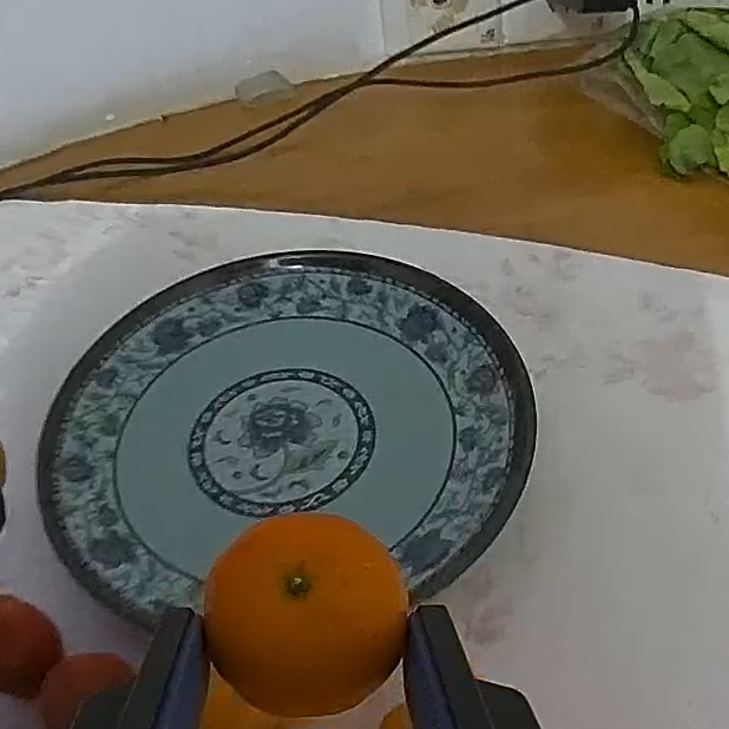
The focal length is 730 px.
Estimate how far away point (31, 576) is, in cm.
24.2
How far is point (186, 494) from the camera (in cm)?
24.9
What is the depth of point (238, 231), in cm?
36.2
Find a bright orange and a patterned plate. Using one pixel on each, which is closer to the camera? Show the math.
Bright orange: pixel (304, 604), depth: about 11.2 cm
Patterned plate: pixel (317, 380), depth: about 27.4 cm
Comparison: 11.2 < 27.4
Closer: bright orange
